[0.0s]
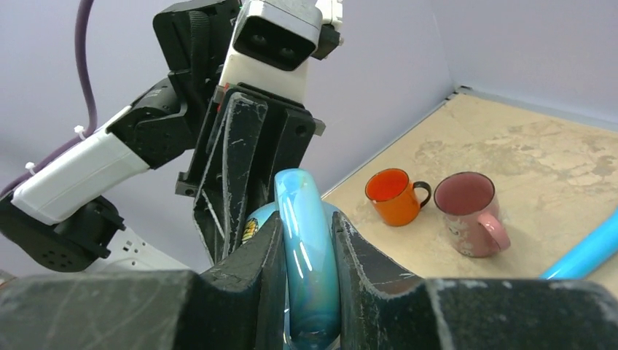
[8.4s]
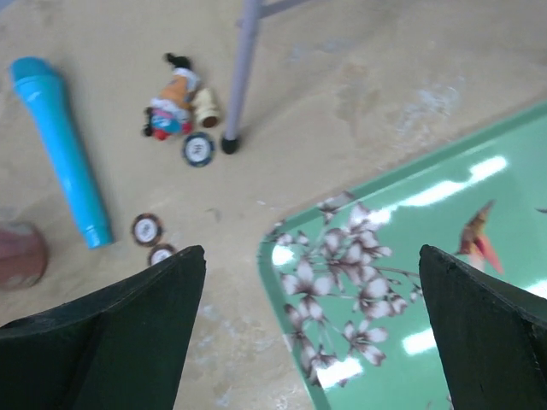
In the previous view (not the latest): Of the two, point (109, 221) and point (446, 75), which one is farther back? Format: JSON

{"estimate": "point (446, 75)"}

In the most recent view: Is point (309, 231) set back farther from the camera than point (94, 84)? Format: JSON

{"estimate": false}

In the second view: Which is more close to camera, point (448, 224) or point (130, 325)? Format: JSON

{"estimate": "point (130, 325)"}

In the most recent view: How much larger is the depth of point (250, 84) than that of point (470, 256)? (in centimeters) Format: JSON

{"estimate_cm": 7.9}

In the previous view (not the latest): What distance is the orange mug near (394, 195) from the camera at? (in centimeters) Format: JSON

{"estimate_cm": 58.5}

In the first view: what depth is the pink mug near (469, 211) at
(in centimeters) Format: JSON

{"estimate_cm": 44.7}

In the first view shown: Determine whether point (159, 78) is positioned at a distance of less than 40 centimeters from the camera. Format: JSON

{"estimate": false}

